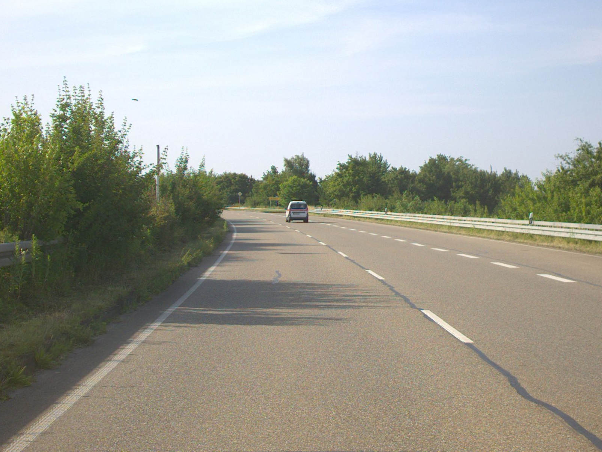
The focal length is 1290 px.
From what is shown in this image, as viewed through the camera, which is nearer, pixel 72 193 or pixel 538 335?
pixel 538 335

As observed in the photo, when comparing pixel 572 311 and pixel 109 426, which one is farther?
pixel 572 311

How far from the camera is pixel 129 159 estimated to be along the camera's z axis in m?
21.4

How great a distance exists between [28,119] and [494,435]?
11.4 m

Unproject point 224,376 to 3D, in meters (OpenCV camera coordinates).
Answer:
(-0.69, 1.33, 11.50)

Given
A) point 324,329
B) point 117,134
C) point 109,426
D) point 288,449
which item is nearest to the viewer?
point 288,449

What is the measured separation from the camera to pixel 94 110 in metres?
22.8

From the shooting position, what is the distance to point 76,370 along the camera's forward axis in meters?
11.9

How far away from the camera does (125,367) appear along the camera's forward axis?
12167 millimetres

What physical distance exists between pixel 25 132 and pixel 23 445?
10011 millimetres

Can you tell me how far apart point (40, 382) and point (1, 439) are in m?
2.60

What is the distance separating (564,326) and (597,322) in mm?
836

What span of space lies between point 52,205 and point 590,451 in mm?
11100

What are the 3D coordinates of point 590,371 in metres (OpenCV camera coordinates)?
(2.65, 1.33, 11.79)

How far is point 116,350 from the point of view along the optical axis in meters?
13.5

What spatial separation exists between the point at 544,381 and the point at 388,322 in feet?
17.6

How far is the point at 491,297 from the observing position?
20898mm

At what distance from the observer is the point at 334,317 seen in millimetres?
17281

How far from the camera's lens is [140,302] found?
62.6 feet

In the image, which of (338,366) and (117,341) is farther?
(117,341)

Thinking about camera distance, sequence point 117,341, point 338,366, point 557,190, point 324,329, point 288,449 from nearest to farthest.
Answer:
point 288,449 < point 338,366 < point 117,341 < point 324,329 < point 557,190

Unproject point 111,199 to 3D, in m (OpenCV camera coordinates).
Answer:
(-2.95, -0.41, 20.10)

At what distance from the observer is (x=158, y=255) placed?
30.2 metres
